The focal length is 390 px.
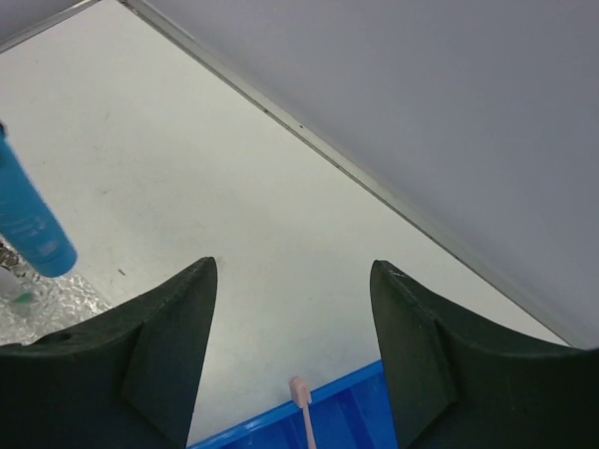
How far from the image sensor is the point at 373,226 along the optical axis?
0.651 meters

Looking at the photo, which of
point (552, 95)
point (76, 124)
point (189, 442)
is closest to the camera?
point (552, 95)

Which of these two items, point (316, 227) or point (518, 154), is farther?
point (316, 227)

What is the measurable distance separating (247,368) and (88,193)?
13.06 inches

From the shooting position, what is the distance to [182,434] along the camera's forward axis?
4.26 inches

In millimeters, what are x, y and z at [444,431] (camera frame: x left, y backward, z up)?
(-29, -78, -41)

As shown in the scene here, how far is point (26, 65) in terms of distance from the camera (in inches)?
24.06

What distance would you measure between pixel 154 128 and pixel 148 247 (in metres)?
0.201

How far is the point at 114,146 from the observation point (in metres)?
0.593

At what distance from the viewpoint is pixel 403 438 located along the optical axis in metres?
0.107

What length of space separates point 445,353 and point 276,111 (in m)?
0.677

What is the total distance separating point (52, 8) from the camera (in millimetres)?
694

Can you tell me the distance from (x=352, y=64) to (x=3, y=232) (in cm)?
48.4

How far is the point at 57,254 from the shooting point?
10.51 inches

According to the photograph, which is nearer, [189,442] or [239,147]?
[189,442]

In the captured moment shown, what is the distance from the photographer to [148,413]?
0.271 feet

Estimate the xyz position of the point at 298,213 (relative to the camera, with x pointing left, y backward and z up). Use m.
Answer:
(0.002, -0.625, 0.018)

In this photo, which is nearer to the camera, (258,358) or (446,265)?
(258,358)

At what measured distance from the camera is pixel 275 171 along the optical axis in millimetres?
646

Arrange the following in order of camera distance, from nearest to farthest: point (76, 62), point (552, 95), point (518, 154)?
1. point (552, 95)
2. point (518, 154)
3. point (76, 62)

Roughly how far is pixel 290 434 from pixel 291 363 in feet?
0.278

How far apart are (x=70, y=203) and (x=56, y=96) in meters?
0.191

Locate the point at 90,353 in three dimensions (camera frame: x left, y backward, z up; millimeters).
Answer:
(32, -60, -20)
